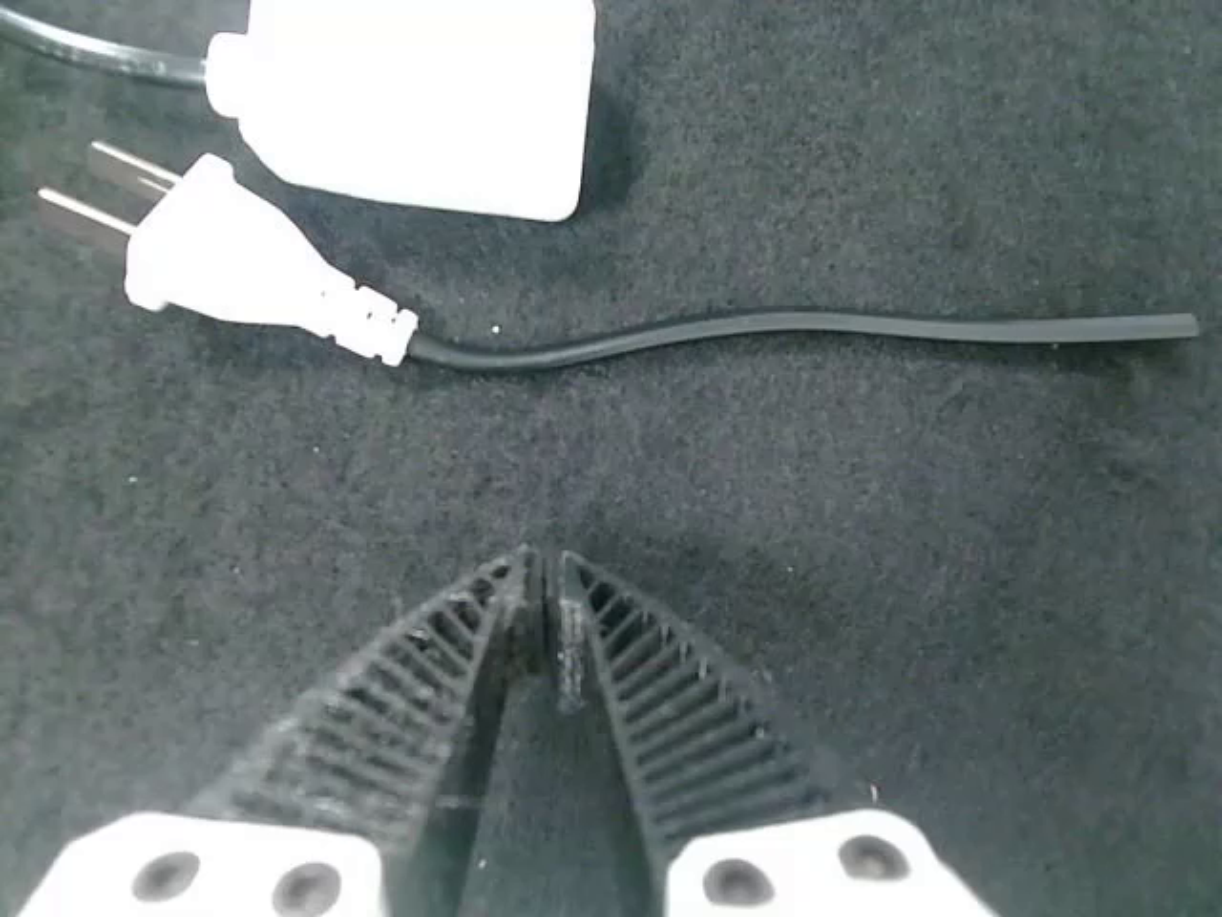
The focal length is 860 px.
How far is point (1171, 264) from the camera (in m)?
0.142
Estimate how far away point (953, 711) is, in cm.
13.6
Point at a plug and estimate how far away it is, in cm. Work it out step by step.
Location: (214, 249)
Opposite edges: (214, 317), (243, 188)
Span in the image = sqrt((243 - 214)**2 + (317 - 188)**2) = 132 px
Physical span ~ 1.9 cm
Depth = focal length * physical span / span in the image = 860 * 1.9 / 132 = 12.4 cm
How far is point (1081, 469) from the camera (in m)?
0.139
